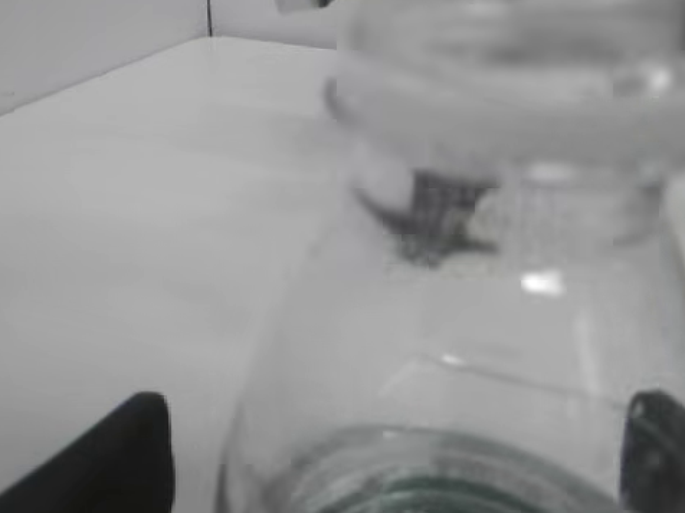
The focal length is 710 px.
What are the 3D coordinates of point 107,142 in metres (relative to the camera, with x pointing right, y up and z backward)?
(-0.144, 0.070, -0.443)

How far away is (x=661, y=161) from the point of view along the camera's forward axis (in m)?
0.422

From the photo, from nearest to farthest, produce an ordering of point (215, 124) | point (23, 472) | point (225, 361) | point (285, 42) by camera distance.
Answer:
point (23, 472) < point (225, 361) < point (215, 124) < point (285, 42)

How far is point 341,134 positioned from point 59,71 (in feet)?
0.744

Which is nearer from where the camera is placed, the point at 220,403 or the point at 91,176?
the point at 220,403

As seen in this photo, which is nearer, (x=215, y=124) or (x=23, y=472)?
(x=23, y=472)

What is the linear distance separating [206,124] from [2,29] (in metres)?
0.150

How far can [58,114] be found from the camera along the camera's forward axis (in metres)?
0.482

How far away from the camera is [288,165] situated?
0.421 m

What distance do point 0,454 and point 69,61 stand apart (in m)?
0.388

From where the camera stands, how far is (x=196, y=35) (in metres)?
0.692

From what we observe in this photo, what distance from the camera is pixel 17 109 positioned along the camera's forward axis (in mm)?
486

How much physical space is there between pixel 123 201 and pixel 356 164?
0.424 ft

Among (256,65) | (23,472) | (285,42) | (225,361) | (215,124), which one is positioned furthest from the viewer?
(285,42)

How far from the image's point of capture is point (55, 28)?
526 mm

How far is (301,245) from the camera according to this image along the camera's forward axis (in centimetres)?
34.2

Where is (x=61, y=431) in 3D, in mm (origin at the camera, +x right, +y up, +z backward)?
(-91, -57, -240)

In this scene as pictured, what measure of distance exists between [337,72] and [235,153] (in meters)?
0.183

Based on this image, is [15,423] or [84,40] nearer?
[15,423]

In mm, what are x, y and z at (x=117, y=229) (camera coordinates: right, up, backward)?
(-109, 14, -353)

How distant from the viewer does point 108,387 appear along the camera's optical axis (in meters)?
0.259

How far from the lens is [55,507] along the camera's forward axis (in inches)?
3.24

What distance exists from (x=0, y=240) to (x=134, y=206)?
0.208ft
